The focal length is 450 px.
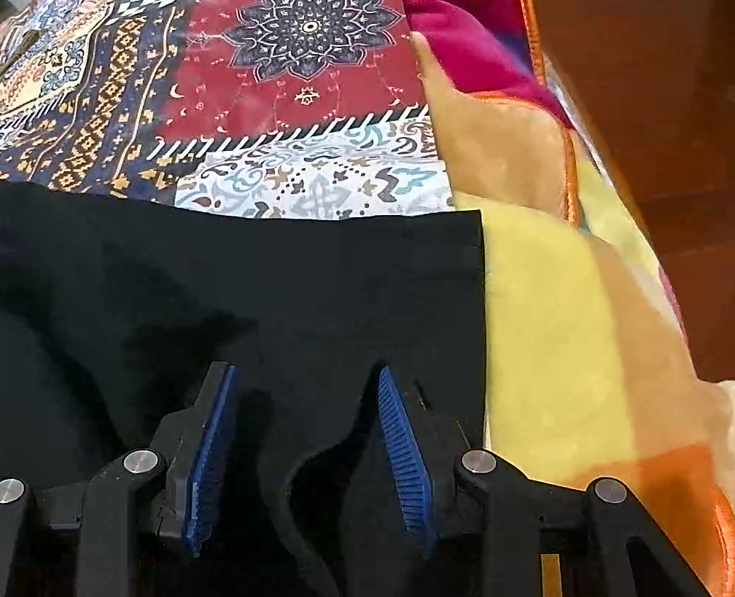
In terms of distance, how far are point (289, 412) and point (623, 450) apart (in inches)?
3.96

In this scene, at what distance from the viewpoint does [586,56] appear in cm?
90.5

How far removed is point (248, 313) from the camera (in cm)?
13.9

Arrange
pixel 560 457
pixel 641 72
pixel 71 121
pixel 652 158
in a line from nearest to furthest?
pixel 560 457
pixel 71 121
pixel 652 158
pixel 641 72

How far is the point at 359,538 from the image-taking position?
0.11 meters

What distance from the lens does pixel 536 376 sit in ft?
0.42

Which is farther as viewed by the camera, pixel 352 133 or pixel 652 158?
pixel 652 158

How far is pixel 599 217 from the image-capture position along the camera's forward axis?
24.9 cm

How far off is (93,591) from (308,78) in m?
0.26

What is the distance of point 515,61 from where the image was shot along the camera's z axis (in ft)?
0.91

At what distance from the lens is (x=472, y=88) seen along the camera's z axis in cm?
25.5

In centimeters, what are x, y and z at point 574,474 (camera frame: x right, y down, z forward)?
(6.0, 5.0, 11.2)

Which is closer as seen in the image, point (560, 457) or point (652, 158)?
point (560, 457)

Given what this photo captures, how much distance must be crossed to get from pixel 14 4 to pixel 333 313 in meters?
2.03

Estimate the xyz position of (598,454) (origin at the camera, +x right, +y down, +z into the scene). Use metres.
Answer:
(0.069, 0.046, 0.115)

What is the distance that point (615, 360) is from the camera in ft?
0.42

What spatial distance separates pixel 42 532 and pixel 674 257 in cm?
87.9
